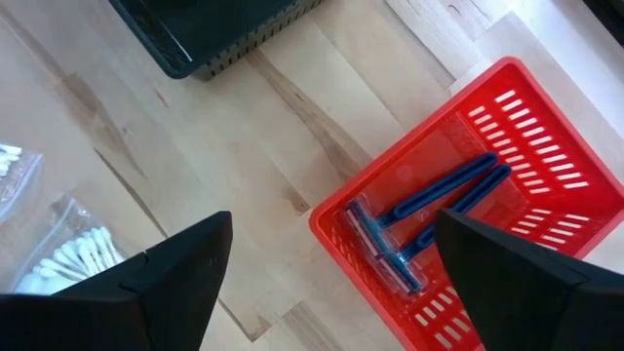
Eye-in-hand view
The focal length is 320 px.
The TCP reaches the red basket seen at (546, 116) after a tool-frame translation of 12.5 cm right, 2.3 cm up and 8.7 cm forward.
